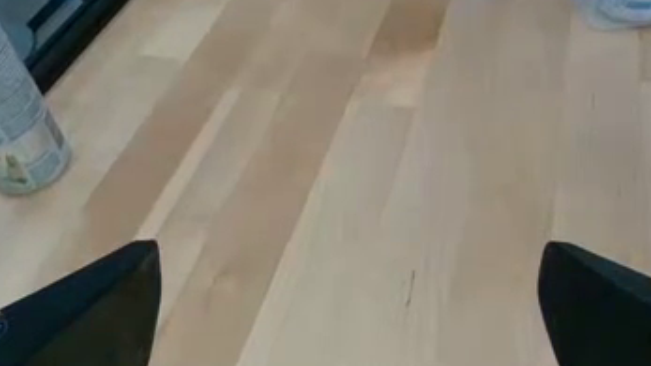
> What's the z-distance of point <160, 158> from the camera? I need it in inches. Reply in plain English.
I'd estimate 16.2 inches.
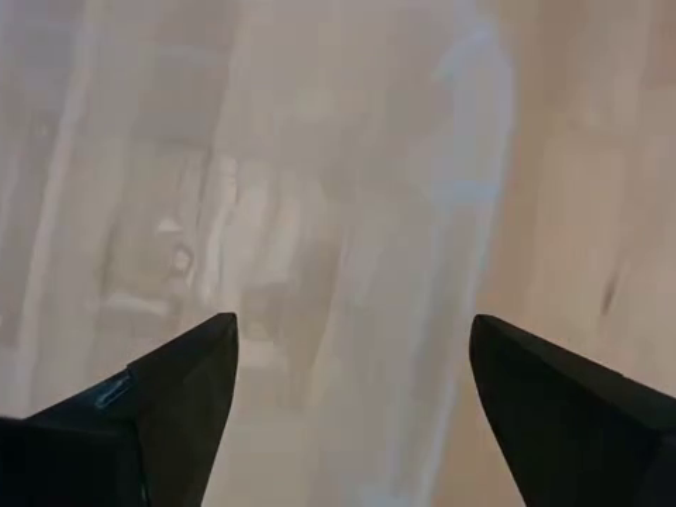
> What's the z-distance of point <383, 142> from the camera? I need it in inches. Reply in plain English.
I'd estimate 10.4 inches.
